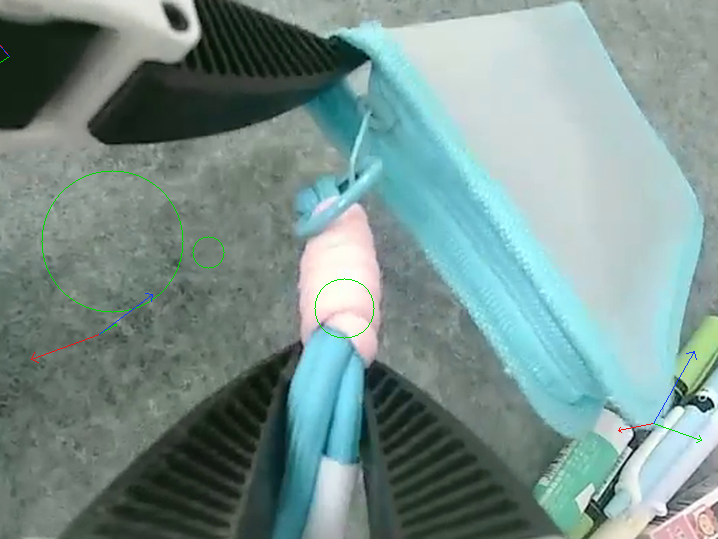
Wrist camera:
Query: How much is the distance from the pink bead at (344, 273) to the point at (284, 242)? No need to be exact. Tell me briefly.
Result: Estimated: 5 inches.
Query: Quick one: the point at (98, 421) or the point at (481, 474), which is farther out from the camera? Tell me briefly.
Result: Probably the point at (98, 421).
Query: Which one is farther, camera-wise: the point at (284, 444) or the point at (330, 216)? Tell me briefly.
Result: Farther: the point at (330, 216)
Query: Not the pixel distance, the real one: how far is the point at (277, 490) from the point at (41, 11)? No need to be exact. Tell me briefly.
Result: ~3 inches
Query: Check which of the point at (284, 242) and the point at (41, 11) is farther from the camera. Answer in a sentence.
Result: The point at (284, 242) is deeper.
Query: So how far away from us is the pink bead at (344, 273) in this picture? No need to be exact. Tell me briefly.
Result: Estimated at 5 inches.
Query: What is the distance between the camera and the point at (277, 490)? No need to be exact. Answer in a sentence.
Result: The point at (277, 490) sits about 4 inches away.
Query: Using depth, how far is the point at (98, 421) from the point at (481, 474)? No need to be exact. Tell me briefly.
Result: About 7 inches.
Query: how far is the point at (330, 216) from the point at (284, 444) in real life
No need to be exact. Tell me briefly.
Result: Roughly 2 inches in a straight line.
